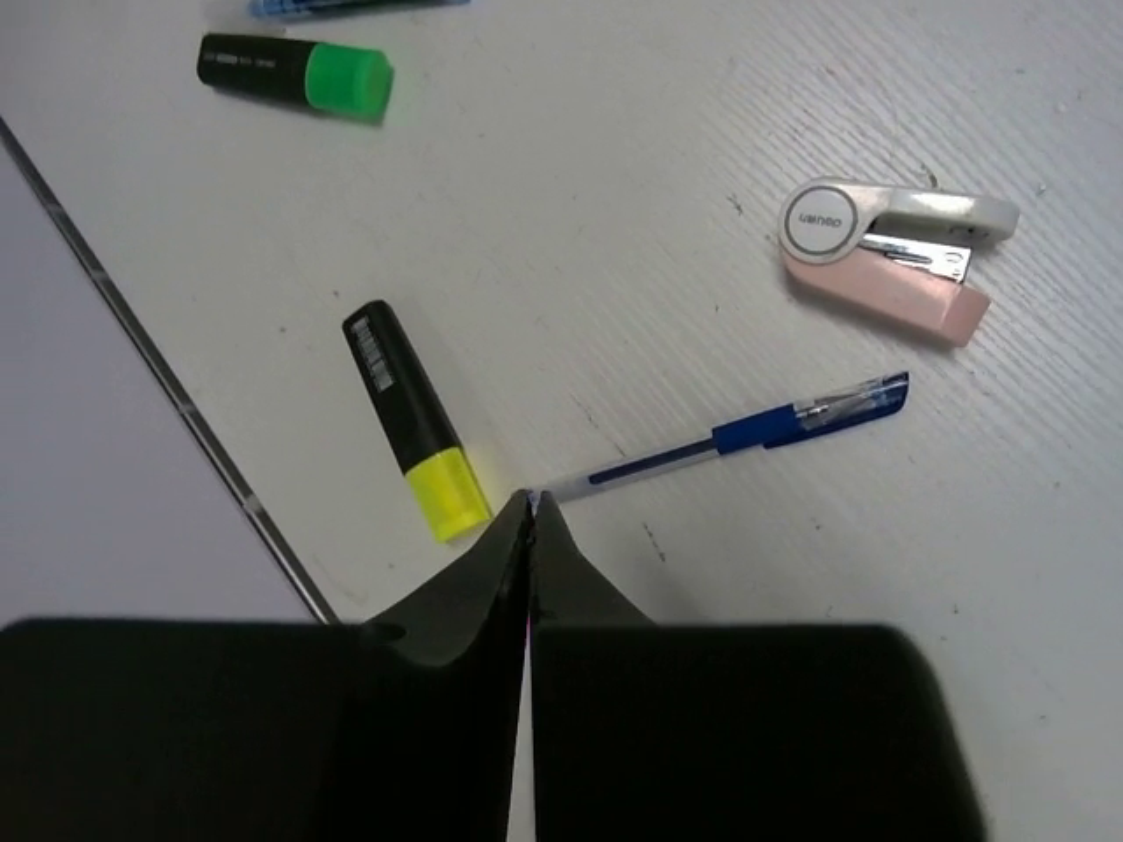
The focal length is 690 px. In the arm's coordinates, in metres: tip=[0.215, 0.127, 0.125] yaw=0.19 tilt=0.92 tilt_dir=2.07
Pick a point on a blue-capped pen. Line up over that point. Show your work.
Blue-capped pen: at (874, 399)
Spot straight below the gripper: (656, 471)
Gap right in the picture: about 0.073 m
Gap up in the picture: about 0.026 m
Picture right, in the arm's axes = (cos(yaw), sin(yaw)) = (cos(0.19), sin(0.19)) = (0.982, 0.189)
Picture up, in the arm's axes = (-sin(yaw), cos(yaw)) = (-0.189, 0.982)
Move = gap right * picture right + gap up * picture up = 0.073 * (0.982, 0.189) + 0.026 * (-0.189, 0.982) = (0.067, 0.039) m
New position = tip + move = (0.215, 0.127) + (0.067, 0.039) = (0.282, 0.166) m
Distance to move = sqrt(0.067^2 + 0.039^2) = 0.078 m
Lined up before moving (within 0.02 m)? 0.078 >= 0.02, so no
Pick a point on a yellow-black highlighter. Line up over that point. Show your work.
Yellow-black highlighter: at (427, 448)
Spot straight below the gripper: (656, 471)
Gap right in the picture: about -0.091 m
Gap up in the picture: about 0.006 m
Picture right, in the arm's axes = (cos(yaw), sin(yaw)) = (cos(0.19), sin(0.19)) = (0.982, 0.189)
Picture up, in the arm's axes = (-sin(yaw), cos(yaw)) = (-0.189, 0.982)
Move = gap right * picture right + gap up * picture up = -0.091 * (0.982, 0.189) + 0.006 * (-0.189, 0.982) = (-0.090, -0.011) m
New position = tip + move = (0.215, 0.127) + (-0.090, -0.011) = (0.125, 0.116) m
Distance to move = sqrt((-0.090)^2 + (-0.011)^2) = 0.091 m
Lined up before moving (within 0.02 m)? 0.091 >= 0.02, so no
